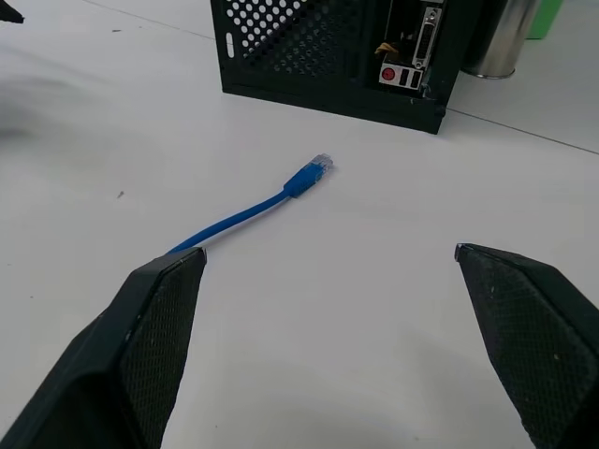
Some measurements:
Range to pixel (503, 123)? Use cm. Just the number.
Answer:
30.0
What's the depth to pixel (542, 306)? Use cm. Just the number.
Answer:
6.8
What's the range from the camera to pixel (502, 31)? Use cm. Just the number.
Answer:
32.5
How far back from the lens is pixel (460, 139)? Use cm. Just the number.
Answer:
28.7
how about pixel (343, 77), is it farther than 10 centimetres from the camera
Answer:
Yes.
